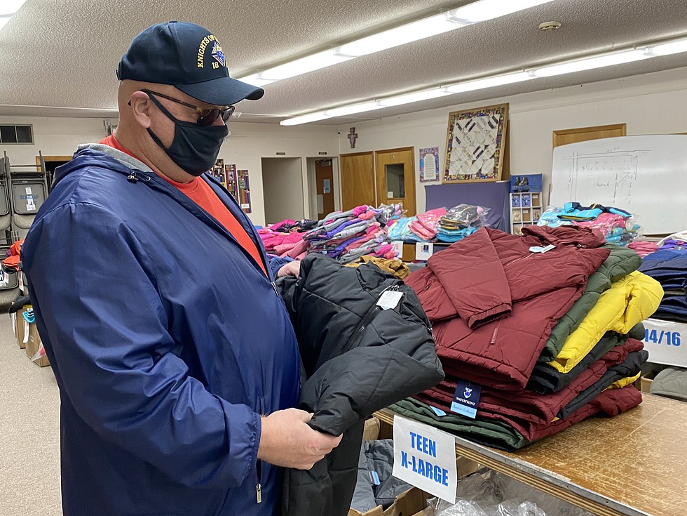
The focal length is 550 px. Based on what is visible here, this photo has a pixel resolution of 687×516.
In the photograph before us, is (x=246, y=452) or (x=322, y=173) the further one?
(x=322, y=173)

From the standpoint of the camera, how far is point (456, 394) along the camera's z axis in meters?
1.56

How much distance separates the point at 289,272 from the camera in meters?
1.52

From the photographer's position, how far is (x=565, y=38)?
5.16 m

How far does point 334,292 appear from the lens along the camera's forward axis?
1.35 meters

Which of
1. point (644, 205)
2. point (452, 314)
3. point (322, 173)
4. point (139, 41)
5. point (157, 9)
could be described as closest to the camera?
point (139, 41)

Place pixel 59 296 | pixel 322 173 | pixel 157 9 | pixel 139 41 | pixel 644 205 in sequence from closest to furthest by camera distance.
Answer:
1. pixel 59 296
2. pixel 139 41
3. pixel 157 9
4. pixel 644 205
5. pixel 322 173

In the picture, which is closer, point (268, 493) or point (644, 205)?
point (268, 493)

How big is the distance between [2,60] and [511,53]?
4751mm

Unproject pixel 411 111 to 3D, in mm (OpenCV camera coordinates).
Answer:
(1203, -2605, 9853)

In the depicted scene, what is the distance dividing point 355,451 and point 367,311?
12.7 inches

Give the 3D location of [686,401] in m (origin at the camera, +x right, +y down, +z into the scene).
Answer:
(1.38, 0.58, 2.21)

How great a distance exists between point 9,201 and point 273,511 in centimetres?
857

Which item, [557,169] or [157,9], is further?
[557,169]

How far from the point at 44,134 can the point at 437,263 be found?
8.72 meters

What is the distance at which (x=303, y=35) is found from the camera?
4.63 meters

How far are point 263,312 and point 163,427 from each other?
0.32 metres

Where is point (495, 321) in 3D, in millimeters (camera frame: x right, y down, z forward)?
(434, 181, 1574)

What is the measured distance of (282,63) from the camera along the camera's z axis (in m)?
5.45

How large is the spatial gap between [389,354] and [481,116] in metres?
8.42

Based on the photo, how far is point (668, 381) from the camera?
2292 mm

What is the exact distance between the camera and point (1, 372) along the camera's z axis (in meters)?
5.24

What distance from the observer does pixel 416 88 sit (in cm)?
740
